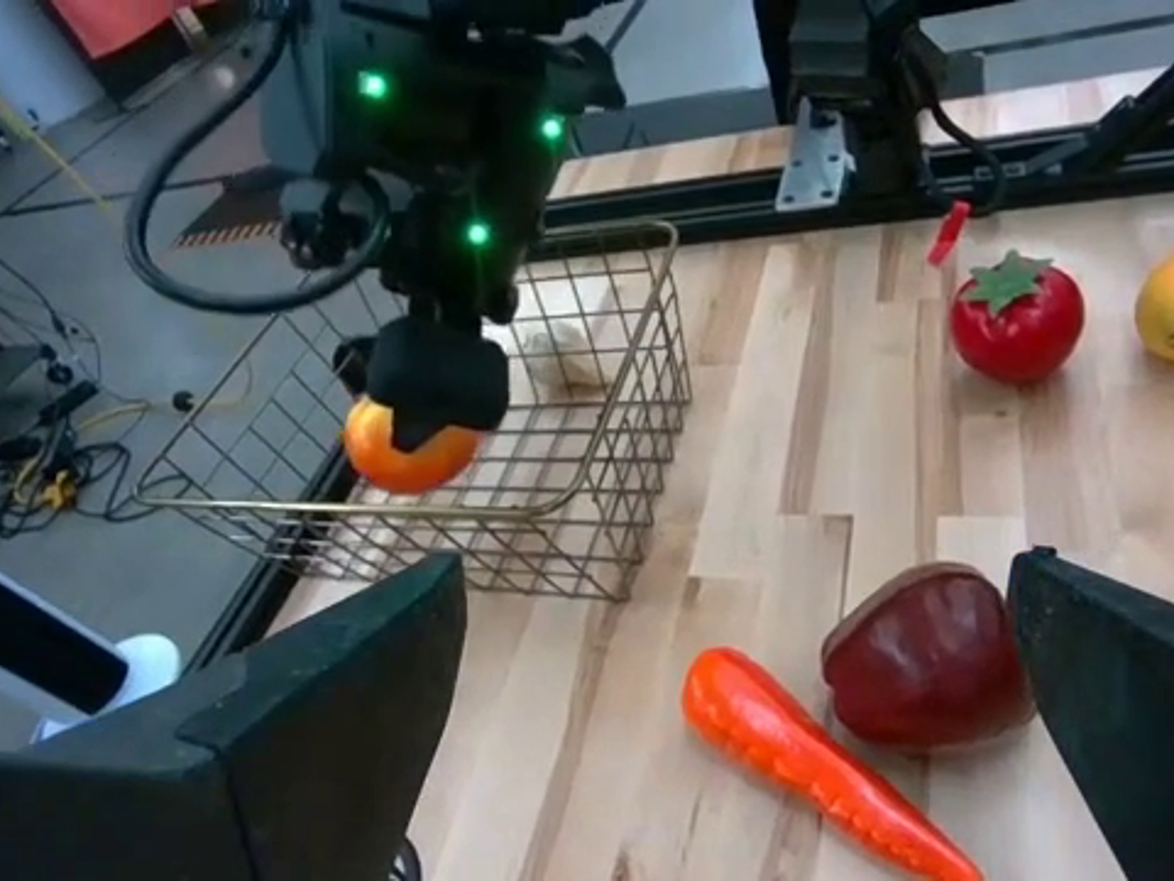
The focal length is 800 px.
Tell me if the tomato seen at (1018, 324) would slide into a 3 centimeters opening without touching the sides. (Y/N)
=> N
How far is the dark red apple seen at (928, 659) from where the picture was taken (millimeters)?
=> Around 303 millimeters.
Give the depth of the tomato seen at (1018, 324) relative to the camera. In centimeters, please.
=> Roughly 42.9 centimeters.
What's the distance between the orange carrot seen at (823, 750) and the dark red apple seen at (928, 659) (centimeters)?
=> About 6.2 centimeters, straight-line.
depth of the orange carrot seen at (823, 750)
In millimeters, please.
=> Roughly 328 millimeters from the viewpoint.
